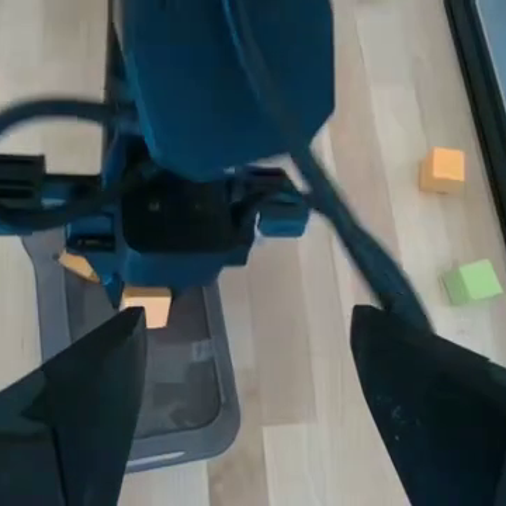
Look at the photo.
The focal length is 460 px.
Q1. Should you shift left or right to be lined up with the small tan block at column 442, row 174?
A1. Right

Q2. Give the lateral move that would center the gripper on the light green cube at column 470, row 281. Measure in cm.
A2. Right by 20.8 centimeters

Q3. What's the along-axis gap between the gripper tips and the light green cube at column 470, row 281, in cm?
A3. 25.3 centimeters

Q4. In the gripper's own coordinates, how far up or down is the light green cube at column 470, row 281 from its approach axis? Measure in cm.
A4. Down by 10.0 centimeters

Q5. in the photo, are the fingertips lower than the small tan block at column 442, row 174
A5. Yes

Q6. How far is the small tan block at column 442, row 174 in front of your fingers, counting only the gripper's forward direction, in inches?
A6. 12.3 inches

